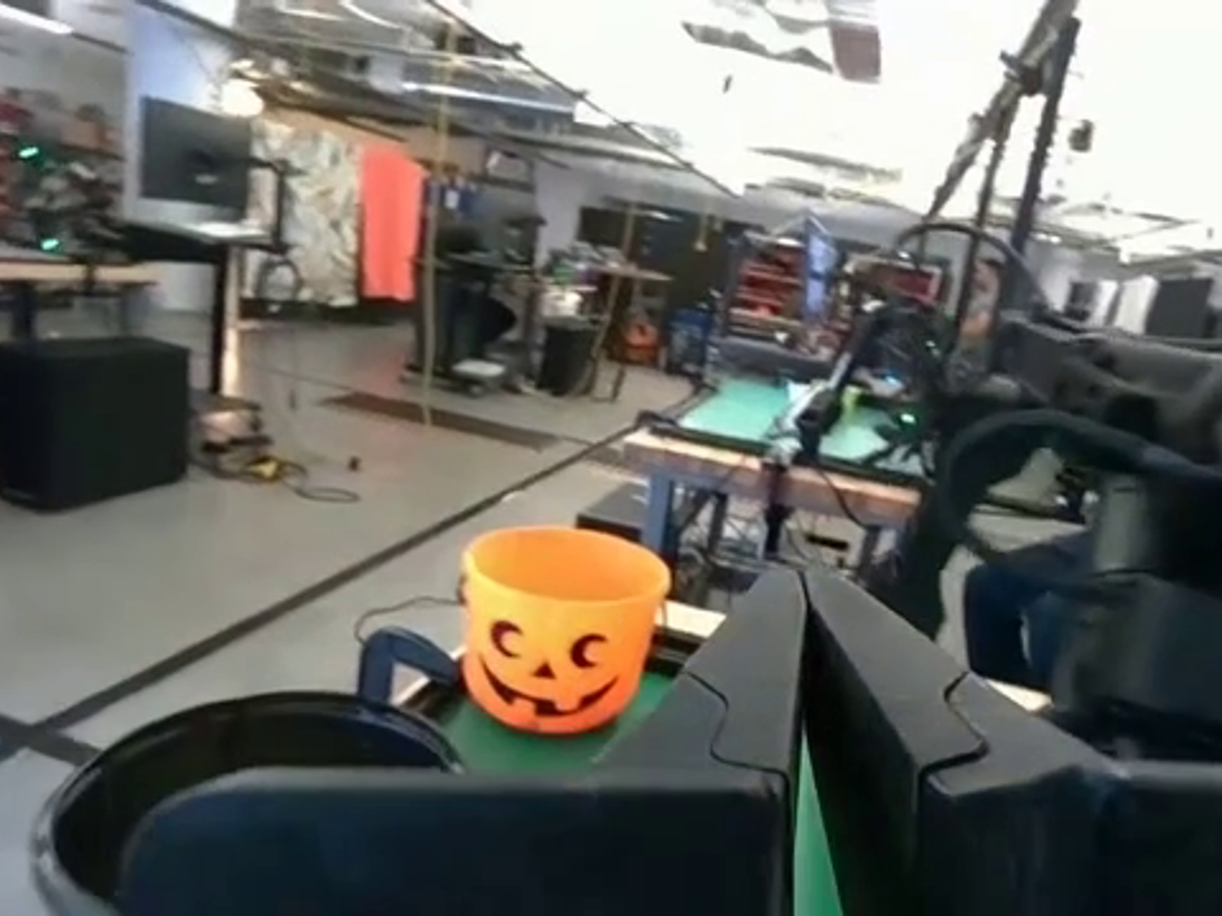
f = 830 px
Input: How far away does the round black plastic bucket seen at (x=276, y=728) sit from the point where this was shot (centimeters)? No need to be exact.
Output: About 45 cm from the camera.
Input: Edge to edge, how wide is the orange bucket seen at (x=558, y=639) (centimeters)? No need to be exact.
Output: Roughly 15 cm.
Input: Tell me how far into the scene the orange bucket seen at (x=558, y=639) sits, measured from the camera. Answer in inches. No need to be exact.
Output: Around 25 in.
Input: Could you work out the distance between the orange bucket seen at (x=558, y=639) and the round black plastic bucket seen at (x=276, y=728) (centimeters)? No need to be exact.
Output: roughly 23 cm
